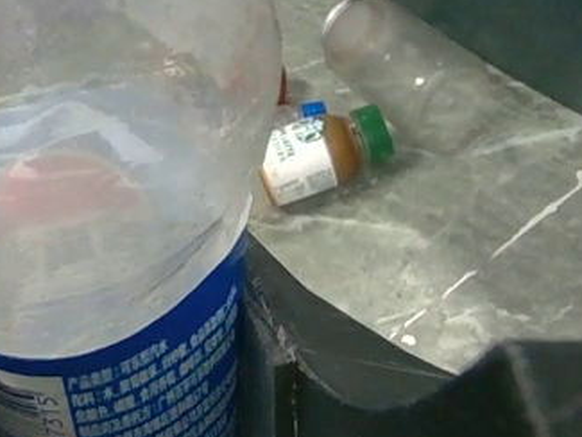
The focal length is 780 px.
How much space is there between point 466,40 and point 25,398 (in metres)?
0.570

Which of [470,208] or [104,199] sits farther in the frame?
[470,208]

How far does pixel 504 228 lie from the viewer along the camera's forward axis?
0.532 m

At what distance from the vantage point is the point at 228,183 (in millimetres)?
93

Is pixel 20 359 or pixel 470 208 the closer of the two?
pixel 20 359

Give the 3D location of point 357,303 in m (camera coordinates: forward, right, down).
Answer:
(0.523, 0.039, 0.054)

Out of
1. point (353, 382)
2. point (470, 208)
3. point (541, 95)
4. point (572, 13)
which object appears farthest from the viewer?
point (541, 95)

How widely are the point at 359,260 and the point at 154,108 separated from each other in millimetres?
463

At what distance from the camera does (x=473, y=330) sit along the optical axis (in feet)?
1.620

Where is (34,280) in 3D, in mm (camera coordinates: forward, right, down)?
(84, -29, 7)

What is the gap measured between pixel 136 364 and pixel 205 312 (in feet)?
0.035

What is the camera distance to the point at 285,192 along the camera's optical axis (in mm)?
555

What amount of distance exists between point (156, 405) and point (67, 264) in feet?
0.080

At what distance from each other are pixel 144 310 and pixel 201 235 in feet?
0.036

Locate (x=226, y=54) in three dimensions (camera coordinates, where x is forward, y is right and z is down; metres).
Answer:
(0.089, -0.008, -0.019)

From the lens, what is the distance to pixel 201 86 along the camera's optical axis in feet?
0.286

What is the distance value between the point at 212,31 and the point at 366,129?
0.475 m

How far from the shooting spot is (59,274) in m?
0.085

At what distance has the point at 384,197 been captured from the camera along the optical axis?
56.9cm

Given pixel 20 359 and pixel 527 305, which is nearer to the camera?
pixel 20 359

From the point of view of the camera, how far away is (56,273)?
0.084 m

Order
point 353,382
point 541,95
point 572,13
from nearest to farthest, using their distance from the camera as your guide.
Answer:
point 353,382
point 572,13
point 541,95

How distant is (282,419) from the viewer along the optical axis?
8.4 cm
